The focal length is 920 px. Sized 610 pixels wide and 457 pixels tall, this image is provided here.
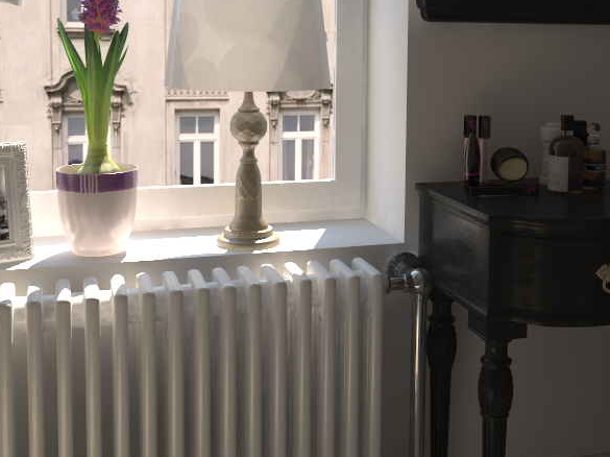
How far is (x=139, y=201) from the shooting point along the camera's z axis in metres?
2.05

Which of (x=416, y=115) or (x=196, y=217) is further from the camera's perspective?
(x=196, y=217)

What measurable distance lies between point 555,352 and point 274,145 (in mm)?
796

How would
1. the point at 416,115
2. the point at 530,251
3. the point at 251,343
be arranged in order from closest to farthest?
the point at 530,251 < the point at 251,343 < the point at 416,115

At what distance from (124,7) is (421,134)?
0.69 metres

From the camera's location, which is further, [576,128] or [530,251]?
[576,128]

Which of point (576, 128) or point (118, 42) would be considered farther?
point (576, 128)

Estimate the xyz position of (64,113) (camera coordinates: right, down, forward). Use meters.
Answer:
(-0.51, -0.25, 1.98)

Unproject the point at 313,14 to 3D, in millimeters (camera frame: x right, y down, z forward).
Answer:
(15, -422, 1789)

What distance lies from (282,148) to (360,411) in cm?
61

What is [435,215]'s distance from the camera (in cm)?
186

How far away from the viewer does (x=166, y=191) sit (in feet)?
6.75

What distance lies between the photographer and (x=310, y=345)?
1.78 m

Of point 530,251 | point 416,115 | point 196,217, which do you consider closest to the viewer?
point 530,251

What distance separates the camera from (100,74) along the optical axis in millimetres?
1870

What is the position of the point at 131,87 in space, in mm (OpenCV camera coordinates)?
(-373, -306, 2002)

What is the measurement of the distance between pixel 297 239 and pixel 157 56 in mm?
498

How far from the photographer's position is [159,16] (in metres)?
1.98

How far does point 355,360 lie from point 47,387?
1.91 ft

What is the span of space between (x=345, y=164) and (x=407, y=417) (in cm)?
58

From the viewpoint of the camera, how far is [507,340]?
1689mm

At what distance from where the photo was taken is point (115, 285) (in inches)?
67.9

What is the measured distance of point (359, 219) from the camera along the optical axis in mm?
2195
